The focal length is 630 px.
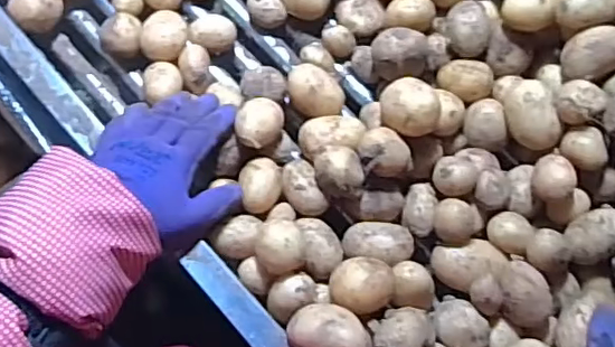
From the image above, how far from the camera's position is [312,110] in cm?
55.7

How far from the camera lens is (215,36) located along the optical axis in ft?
1.896

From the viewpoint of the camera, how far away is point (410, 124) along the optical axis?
20.37 inches

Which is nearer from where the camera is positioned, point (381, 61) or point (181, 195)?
point (181, 195)

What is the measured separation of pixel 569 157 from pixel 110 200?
367 millimetres

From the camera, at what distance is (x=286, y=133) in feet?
1.869

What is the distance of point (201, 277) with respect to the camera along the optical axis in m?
0.489

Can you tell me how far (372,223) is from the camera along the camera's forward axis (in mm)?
530

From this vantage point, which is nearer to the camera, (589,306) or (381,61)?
(589,306)

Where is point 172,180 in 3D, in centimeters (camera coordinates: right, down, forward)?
(-10.5, 0.6, 48.1)

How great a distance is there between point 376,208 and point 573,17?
227 mm

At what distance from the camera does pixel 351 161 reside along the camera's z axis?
1.699ft

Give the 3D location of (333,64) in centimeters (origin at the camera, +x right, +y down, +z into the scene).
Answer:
(2.5, -10.3, 59.2)

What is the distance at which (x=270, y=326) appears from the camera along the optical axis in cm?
47.9

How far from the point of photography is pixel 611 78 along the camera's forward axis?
539mm

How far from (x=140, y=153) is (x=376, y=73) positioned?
233mm

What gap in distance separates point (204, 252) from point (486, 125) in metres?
0.271

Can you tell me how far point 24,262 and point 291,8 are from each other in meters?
0.350

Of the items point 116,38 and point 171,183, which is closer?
point 171,183

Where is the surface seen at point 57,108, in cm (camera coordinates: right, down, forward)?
(-21.0, -5.5, 51.7)

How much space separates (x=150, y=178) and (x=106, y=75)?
174 mm
